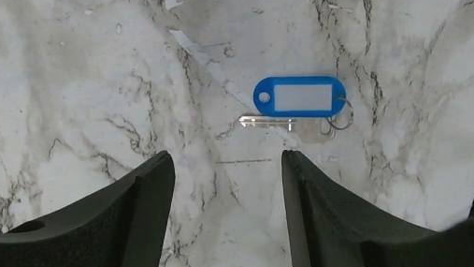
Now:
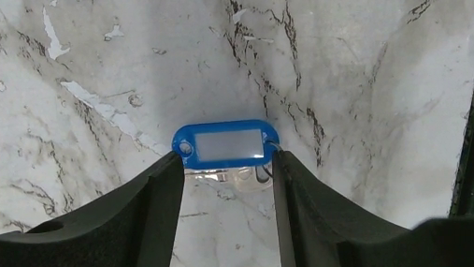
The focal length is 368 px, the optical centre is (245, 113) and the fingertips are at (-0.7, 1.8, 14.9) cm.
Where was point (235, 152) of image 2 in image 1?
[306, 104]
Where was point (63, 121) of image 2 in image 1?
[164, 64]
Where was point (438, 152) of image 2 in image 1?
out of view
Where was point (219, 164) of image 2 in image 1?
[291, 114]
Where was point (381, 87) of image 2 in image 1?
[435, 59]
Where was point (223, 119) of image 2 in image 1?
[301, 74]
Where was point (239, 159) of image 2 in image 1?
[309, 111]
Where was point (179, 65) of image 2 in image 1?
[271, 24]
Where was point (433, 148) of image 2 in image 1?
[472, 117]
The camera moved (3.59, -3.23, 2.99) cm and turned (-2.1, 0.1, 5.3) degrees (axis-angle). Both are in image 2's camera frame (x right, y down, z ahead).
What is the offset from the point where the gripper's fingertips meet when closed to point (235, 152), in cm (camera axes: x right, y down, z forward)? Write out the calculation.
In image 1: (306, 104)
Lens distortion: small
Without the rotation = (306, 104) rotated by (2.1, -0.1, -5.3) degrees = (304, 85)
Shift in x = 304 - 235 = 69 px
Pixels from centre = 304 - 245 = 59 px
Depth = (focal length * move right - pixels from centre * move ahead) / shift = (368 * 3.59 - 59 * 2.99) / 69 = (1321.12 - 176.41) / 69 = 1144.71 / 69 = 16.6 cm
Right of the camera = (x - centre x) * depth / focal length = (235 - 245) * 16.6 / 368 = -0.5 cm
Down from the camera = (y - centre y) * depth / focal length = (152 - 113) * 16.6 / 368 = 1.8 cm
From the fingertips = (right, down, depth) - fingertips = (-0.5, 1.8, 16.6) - (-0.7, 1.8, 14.9) = (0.2, 0.0, 1.7) cm
Would closing now pinch that exact spot? maybe
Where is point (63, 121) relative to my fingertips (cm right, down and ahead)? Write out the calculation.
In image 1: (164, 64)
Lens distortion: small
Without the rotation = (164, 64) rotated by (2.1, -0.1, -5.3) degrees = (158, 58)
Shift in x = 158 - 63 = 95 px
Pixels from centre = 158 - 245 = -87 px
Depth = (focal length * move right - pixels from centre * move ahead) / shift = (368 * 3.59 - (-87) * 2.99) / 95 = (1321.12 - (-260.13)) / 95 = 1581.25 / 95 = 16.6 cm
Right of the camera = (x - centre x) * depth / focal length = (63 - 245) * 16.6 / 368 = -8.2 cm
Down from the camera = (y - centre y) * depth / focal length = (121 - 113) * 16.6 / 368 = 0.4 cm
From the fingertips = (right, down, depth) - fingertips = (-8.2, 0.4, 16.6) - (-0.7, 1.8, 14.9) = (-7.5, -1.4, 1.7) cm
Would closing now pinch that exact spot? no
